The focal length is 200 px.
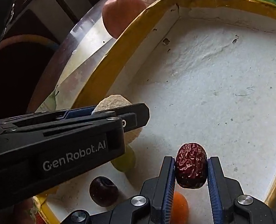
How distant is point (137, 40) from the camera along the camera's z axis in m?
0.225

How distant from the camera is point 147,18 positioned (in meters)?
0.220

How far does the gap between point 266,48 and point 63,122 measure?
19.7cm

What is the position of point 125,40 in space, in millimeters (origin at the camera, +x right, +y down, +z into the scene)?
(-17, -79, 216)

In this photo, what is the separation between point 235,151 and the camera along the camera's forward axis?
14.6 cm

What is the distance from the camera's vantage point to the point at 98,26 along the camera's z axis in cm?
44.5

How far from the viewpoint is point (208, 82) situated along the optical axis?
0.189 meters

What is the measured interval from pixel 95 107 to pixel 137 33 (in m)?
0.102

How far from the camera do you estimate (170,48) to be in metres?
0.233

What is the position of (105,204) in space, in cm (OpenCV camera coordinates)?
(-3.3, 8.2, 16.8)

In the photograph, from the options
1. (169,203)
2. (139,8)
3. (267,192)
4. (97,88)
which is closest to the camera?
(169,203)

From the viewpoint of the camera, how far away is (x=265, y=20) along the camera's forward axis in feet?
0.550

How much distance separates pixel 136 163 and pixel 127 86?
0.308 feet

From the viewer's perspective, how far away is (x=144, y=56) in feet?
0.790

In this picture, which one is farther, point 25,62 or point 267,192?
point 25,62

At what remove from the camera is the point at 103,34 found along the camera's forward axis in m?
0.413

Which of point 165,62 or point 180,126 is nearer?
point 180,126

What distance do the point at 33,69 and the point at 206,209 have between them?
127.8 centimetres

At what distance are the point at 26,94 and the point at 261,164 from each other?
138.1 centimetres

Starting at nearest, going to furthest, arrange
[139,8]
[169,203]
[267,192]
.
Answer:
[169,203] < [267,192] < [139,8]

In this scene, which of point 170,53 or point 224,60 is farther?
point 170,53

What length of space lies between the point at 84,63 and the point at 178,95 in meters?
0.175

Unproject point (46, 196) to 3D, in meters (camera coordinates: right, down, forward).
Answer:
(-0.108, 0.090, 0.194)
